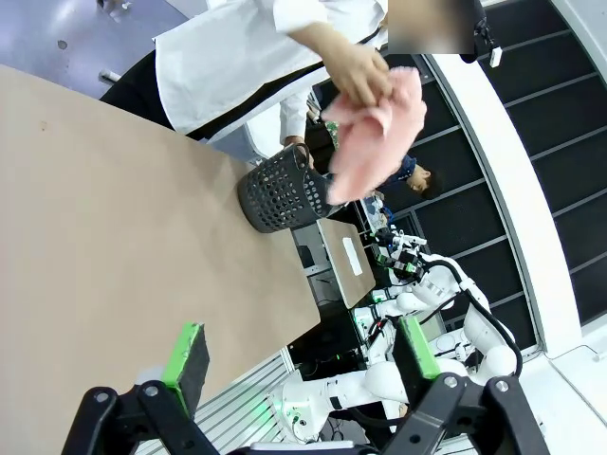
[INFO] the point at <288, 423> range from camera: 0.95 m
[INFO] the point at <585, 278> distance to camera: 3.39 m
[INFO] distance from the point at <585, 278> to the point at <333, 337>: 3.73 m
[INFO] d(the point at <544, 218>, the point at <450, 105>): 2.04 m
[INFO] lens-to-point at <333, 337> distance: 2.12 m
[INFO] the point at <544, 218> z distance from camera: 3.66 m
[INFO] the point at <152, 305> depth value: 0.54 m
